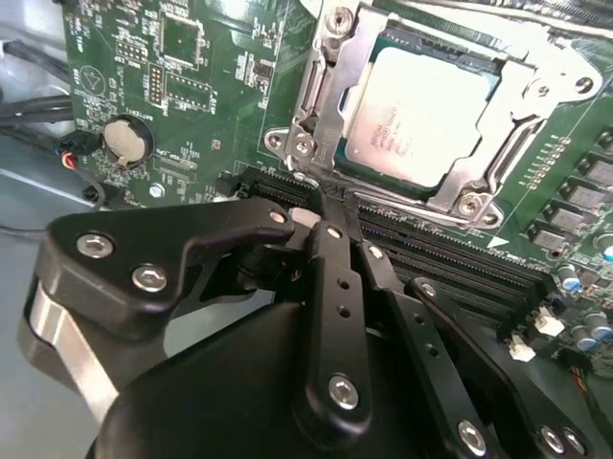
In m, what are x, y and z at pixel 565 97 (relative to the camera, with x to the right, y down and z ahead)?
(0.086, -0.043, 0.123)

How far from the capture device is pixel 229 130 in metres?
0.161

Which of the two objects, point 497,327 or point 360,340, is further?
point 497,327

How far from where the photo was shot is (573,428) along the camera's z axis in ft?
0.268

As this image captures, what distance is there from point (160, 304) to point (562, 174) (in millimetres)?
144

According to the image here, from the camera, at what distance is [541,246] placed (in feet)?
0.513

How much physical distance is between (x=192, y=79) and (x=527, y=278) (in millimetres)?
165

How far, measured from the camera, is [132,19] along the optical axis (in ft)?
0.474

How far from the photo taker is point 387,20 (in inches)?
4.71

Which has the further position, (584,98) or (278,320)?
(584,98)

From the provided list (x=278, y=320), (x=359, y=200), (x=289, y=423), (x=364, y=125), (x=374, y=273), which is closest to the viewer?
(x=289, y=423)

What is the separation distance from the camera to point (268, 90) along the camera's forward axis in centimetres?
14.7

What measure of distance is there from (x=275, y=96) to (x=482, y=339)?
0.365 feet

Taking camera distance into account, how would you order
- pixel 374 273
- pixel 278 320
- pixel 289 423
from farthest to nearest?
pixel 374 273, pixel 278 320, pixel 289 423

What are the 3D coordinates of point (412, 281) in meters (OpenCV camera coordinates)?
(0.034, 0.017, 0.120)

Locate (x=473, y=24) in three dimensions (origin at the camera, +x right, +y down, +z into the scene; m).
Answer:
(0.053, -0.064, 0.118)

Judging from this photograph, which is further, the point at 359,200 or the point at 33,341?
the point at 359,200

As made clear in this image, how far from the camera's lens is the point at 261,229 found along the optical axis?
103 mm

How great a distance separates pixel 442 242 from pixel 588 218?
0.178 ft

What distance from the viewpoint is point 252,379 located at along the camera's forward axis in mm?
65

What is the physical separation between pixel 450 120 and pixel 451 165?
0.057 feet

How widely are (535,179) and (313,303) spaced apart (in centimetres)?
11.0

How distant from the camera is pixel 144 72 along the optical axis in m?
0.155
